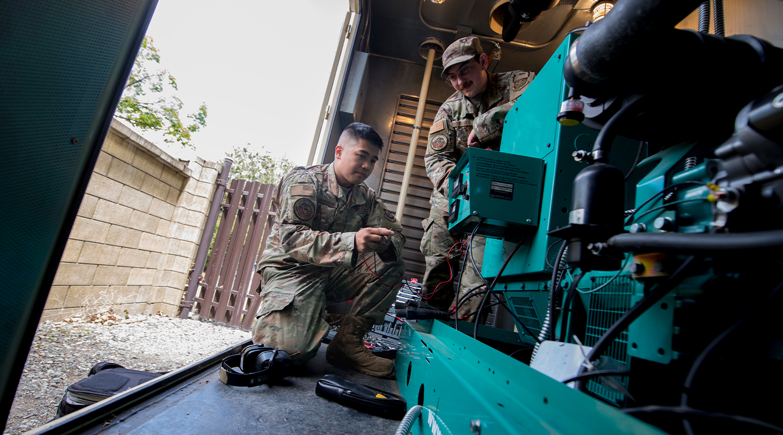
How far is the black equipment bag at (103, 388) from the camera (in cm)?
117.7
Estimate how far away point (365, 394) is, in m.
1.276
